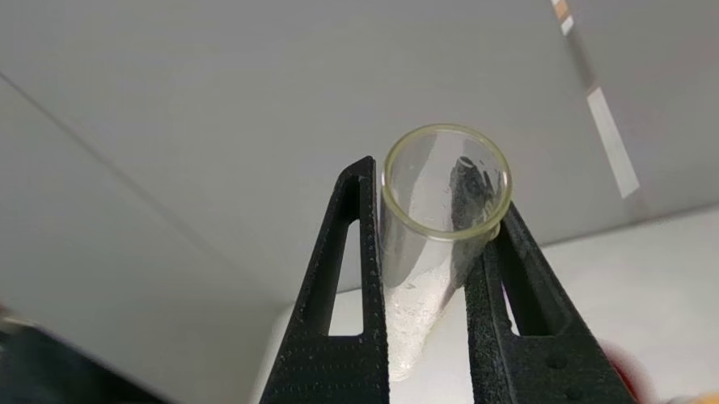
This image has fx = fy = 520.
Checking: how far is the surface at column 27, row 43 from my camera right now (millimetres)? -> Seen from the camera, the surface at column 27, row 43 lies at a depth of 408mm.
Does the surface at column 453, row 401 appear closer to the camera than the surface at column 414, row 48 in this picture? -> no
Distance of the surface at column 458, row 325 from the lens (millimetres)? -> Measured from the camera, the surface at column 458, row 325 is 475mm away.
Could you estimate how far the surface at column 528, row 298 is from the camera (millimetres)? -> The distance from the camera to the surface at column 528, row 298 is 91mm.
The surface at column 505, row 355 is how far from the camera (millimetres)? -> The estimated depth of the surface at column 505, row 355 from the camera is 78mm.
Determine whether the surface at column 518, row 86 is positioned at a distance of less than 150mm from the camera. -> no
how far between the surface at column 528, row 298 and the surface at column 453, row 401
Answer in millimetres. -> The vector from the surface at column 528, row 298 to the surface at column 453, row 401 has a length of 372mm.
